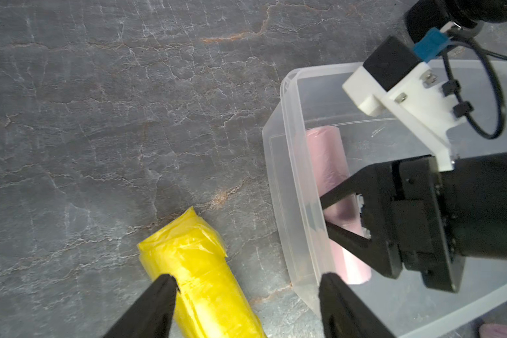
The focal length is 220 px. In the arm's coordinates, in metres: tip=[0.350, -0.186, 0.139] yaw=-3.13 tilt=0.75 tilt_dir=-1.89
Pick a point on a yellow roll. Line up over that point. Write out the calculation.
Yellow roll: at (210, 290)
Spot straight below the gripper: (213, 255)
Gap right in the image ≈ -0.003 m
Gap up in the image ≈ -0.023 m
Image right, in the arm's axes = (cos(yaw), sin(yaw)) = (cos(-3.13), sin(-3.13)) = (-1.000, -0.012)
Image up, in the arm's axes = (-sin(yaw), cos(yaw)) = (0.012, -1.000)
Move = gap right × image right + gap up × image up = -0.003 × (-1.000, -0.012) + (-0.023) × (0.012, -1.000) = (0.003, 0.023) m
New position = tip + move = (0.350, -0.186) + (0.003, 0.023) = (0.353, -0.163) m
Distance to move = √(0.003² + 0.023²) = 0.023 m
Lined up to begin with (within 0.02 m)? 0.023 ≥ 0.02, so no
